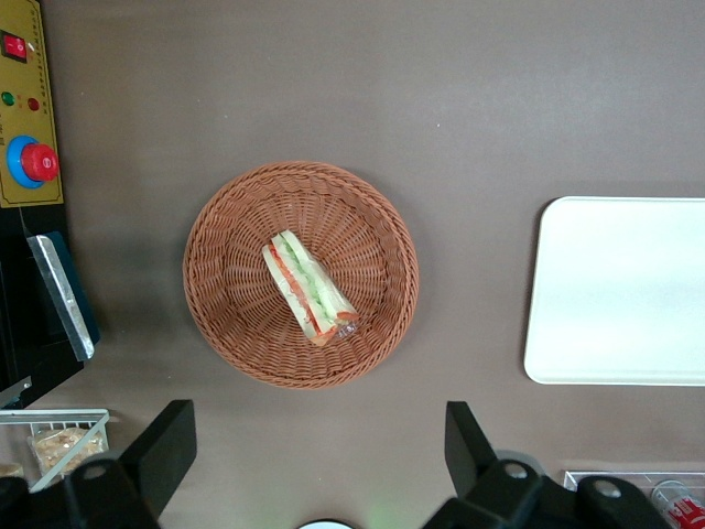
the reddish-brown wicker basket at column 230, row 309 L/R of the fingertips:
Left
the sandwich lateral side vs the fingertips:
Left
end effector approach offset of the reddish-brown wicker basket:
41.3 centimeters
